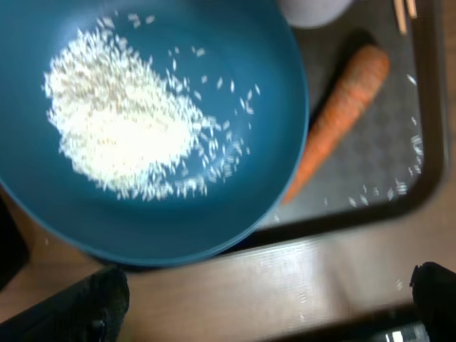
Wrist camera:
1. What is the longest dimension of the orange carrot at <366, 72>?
That's around 5.0 in.
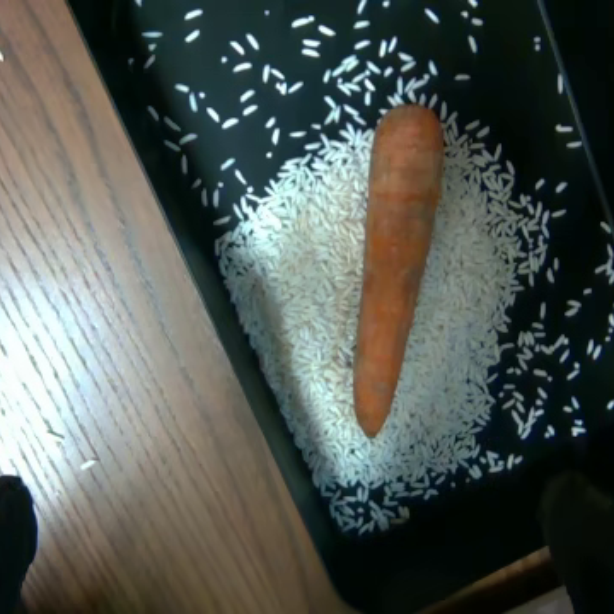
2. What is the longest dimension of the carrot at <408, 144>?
That's around 5.1 in.
